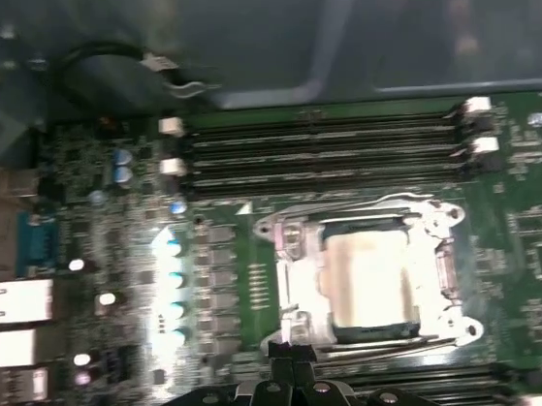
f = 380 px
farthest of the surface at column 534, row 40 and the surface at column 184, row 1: the surface at column 534, row 40
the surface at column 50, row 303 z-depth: 16cm
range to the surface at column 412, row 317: 18cm
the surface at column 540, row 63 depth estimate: 18cm
